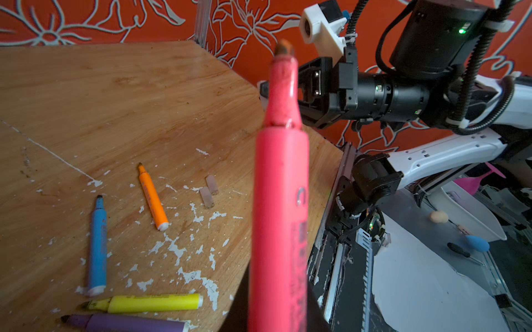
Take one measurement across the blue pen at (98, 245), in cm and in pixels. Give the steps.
Physical size ≈ 11.9 cm
Edge pixels: (96, 295), (102, 196)
Size in the image = √((102 - 96)² + (295 - 196)²) = 99 px
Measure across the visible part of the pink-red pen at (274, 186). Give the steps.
Physical size ≈ 1.4 cm
Edge pixels: (254, 186), (308, 187)
Size in the image = √((308 - 254)² + (187 - 186)²) = 54 px
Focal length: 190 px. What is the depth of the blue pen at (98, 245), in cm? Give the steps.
Depth = focal length × physical size / size in the image = 190 × 11.9 / 99 = 22.8 cm
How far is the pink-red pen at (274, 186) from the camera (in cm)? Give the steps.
Depth = focal length × physical size / size in the image = 190 × 1.4 / 54 = 4.9 cm
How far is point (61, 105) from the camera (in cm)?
34.0
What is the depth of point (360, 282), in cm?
35.9
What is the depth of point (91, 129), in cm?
33.5
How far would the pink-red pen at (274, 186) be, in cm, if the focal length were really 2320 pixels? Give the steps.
Depth = focal length × physical size / size in the image = 2320 × 1.4 / 54 = 60.1 cm
